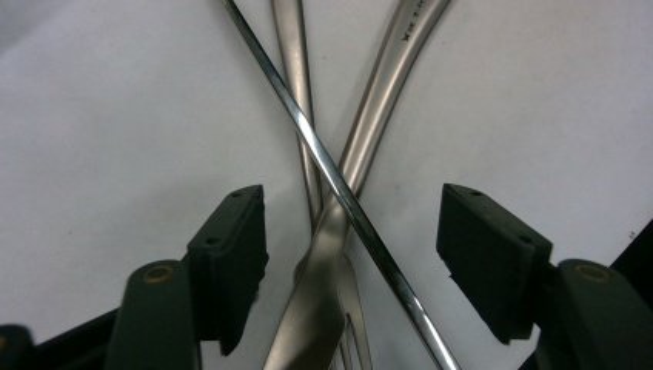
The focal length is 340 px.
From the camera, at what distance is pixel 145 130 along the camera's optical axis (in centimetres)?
11.8

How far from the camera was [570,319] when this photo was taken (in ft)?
0.182

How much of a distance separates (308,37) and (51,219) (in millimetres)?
111

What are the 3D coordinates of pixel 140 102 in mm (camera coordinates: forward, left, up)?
(118, 66, 29)

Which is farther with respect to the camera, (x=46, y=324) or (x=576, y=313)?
(x=46, y=324)

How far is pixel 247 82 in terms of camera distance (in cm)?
12.3

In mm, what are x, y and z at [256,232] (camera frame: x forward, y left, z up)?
(87, 18, -12)

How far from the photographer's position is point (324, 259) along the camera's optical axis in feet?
0.389

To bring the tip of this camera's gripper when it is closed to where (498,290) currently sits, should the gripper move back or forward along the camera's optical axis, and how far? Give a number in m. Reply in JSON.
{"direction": "back", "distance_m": 0.040}

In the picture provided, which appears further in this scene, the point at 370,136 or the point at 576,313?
the point at 370,136

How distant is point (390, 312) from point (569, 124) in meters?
0.110

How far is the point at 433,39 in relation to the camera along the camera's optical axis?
13.4 cm

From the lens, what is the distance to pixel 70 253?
113mm

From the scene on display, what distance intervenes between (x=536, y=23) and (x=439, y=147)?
0.070 meters

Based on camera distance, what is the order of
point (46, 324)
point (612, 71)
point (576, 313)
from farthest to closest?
1. point (612, 71)
2. point (46, 324)
3. point (576, 313)

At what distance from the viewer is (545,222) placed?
139mm

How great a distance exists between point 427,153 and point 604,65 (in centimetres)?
9.2

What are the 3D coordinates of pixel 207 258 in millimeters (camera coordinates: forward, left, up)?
(64, 23, -14)

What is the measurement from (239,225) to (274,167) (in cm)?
5.2

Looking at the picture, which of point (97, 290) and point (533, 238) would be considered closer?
point (533, 238)

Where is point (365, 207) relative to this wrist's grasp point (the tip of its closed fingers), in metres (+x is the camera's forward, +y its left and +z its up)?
(0.015, -0.005, -0.001)

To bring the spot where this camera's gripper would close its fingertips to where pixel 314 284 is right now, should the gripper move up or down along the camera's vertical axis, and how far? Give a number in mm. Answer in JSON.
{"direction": "down", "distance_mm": 27}

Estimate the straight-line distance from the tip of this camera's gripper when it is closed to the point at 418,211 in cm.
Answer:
3.2

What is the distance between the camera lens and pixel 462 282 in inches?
3.49

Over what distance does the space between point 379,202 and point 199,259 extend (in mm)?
79

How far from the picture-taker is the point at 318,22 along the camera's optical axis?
12.8 cm

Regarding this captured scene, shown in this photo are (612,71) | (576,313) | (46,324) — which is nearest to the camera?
(576,313)
